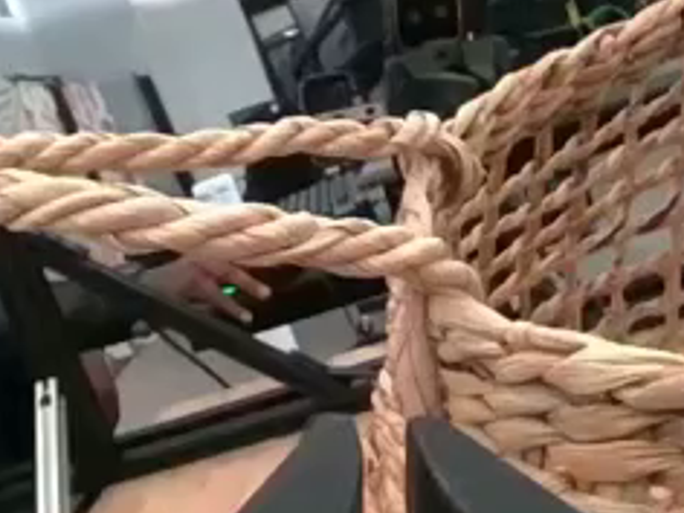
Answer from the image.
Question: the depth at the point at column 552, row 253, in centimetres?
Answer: About 37.7 centimetres.

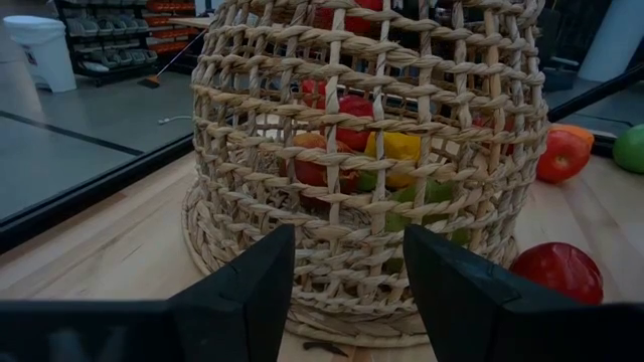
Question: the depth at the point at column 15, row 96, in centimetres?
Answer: About 303.1 centimetres.

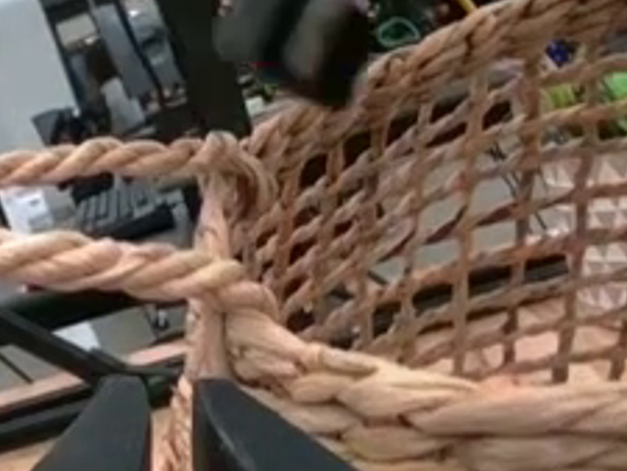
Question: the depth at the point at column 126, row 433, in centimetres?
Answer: About 8.6 centimetres.

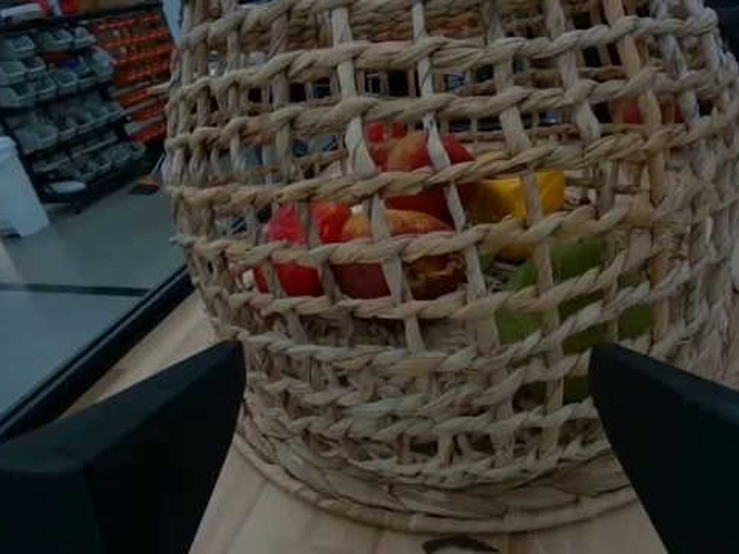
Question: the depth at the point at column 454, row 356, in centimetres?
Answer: About 18.6 centimetres.

